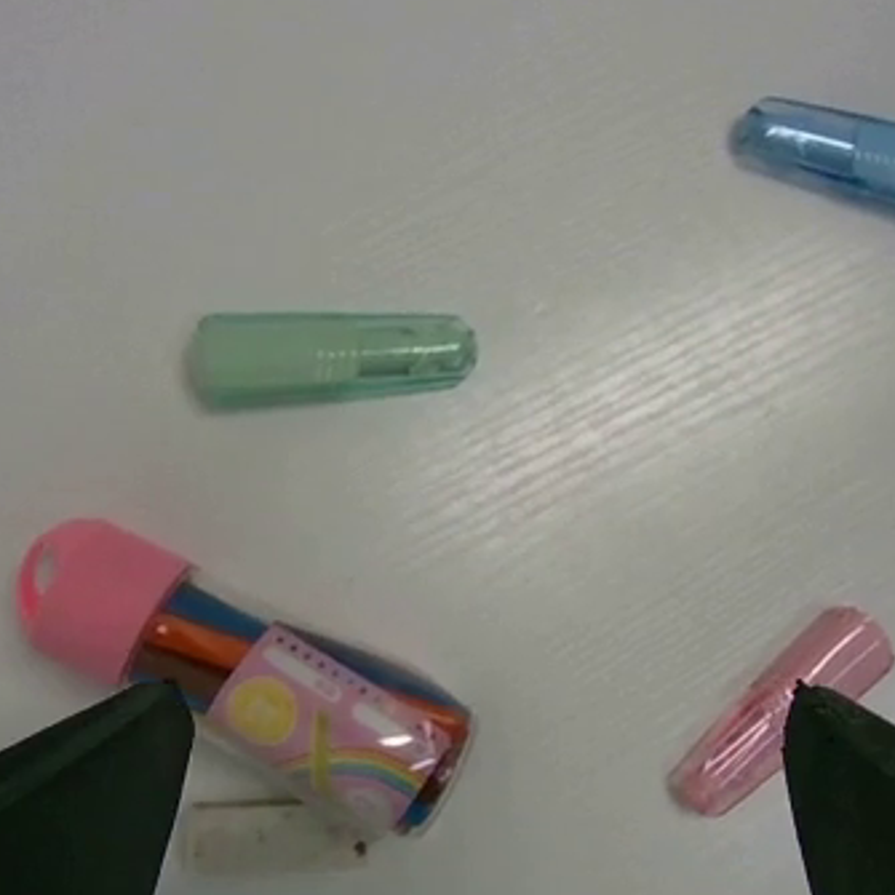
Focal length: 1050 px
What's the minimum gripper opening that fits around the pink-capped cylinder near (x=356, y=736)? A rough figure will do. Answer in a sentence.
I'd say 37 mm.
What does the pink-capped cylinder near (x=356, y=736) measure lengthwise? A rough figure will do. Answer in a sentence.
I make the pink-capped cylinder near (x=356, y=736) about 133 mm.
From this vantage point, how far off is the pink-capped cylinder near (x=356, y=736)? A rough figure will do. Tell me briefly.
Approximately 284 mm.
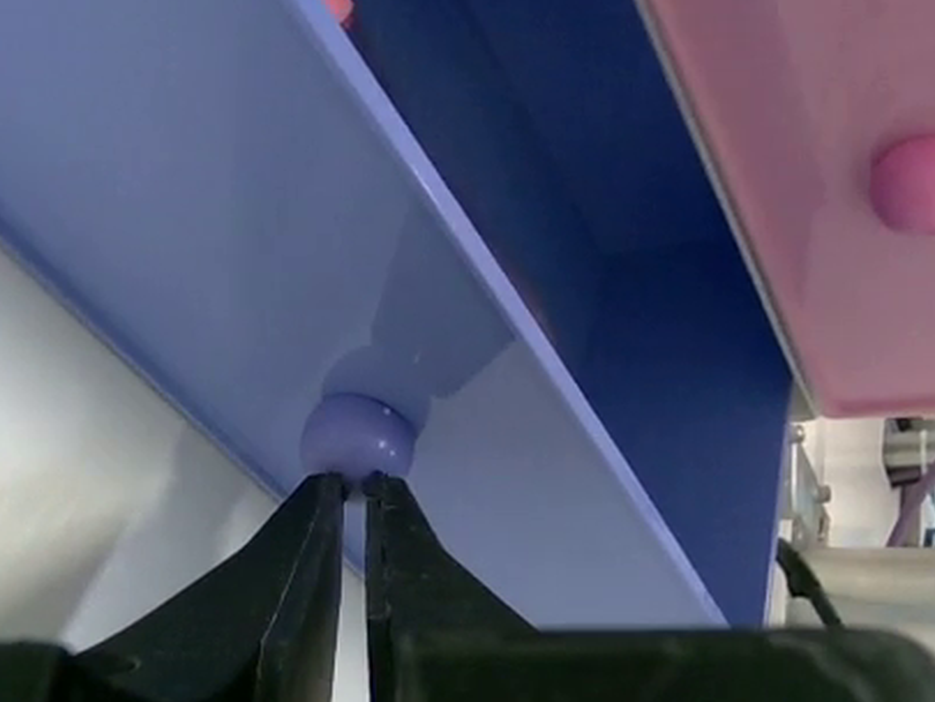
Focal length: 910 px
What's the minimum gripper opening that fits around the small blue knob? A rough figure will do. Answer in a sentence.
I'd say 17 mm.
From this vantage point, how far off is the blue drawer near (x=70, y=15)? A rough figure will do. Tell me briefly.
Approximately 100 mm.
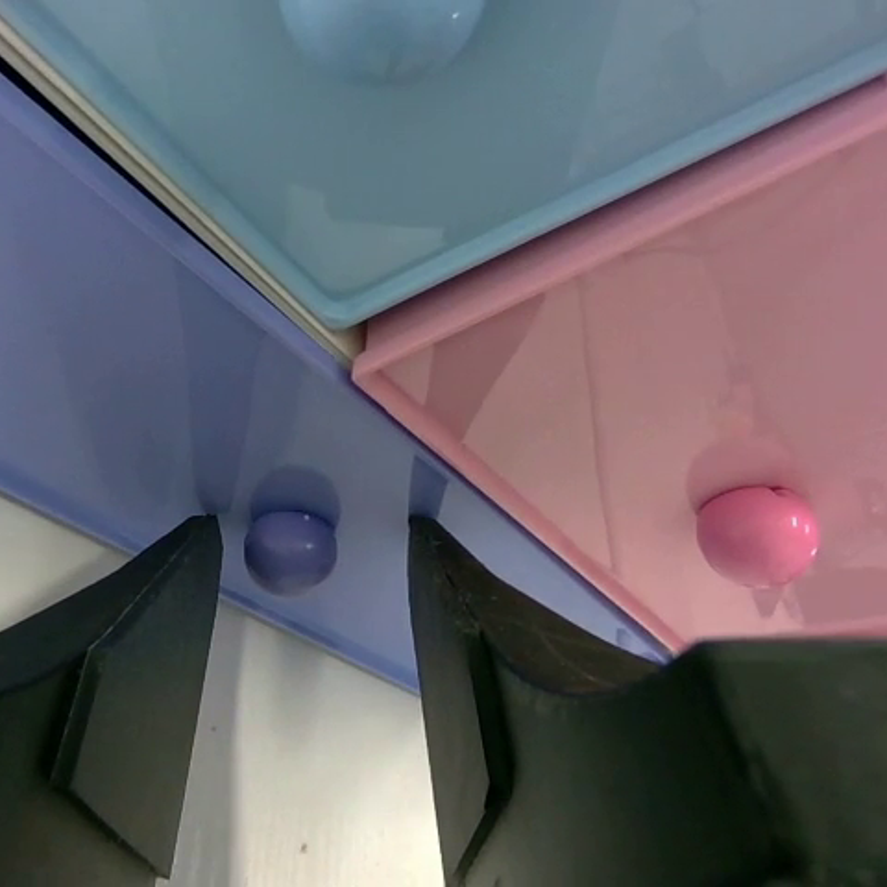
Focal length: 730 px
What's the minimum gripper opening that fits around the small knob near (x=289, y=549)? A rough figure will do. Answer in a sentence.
I'd say 19 mm.
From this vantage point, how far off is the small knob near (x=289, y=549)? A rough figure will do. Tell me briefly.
Approximately 145 mm.
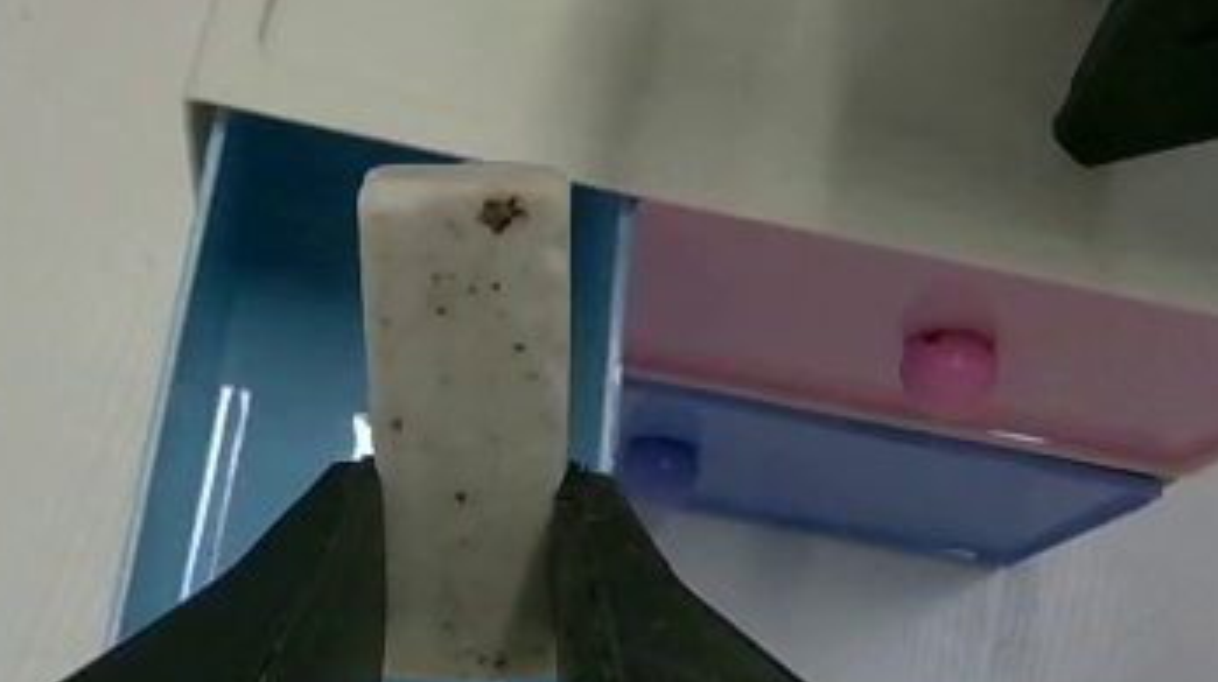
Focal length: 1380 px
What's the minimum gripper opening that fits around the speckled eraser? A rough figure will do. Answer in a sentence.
I'd say 19 mm.
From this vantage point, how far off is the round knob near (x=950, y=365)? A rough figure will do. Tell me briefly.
Approximately 271 mm.
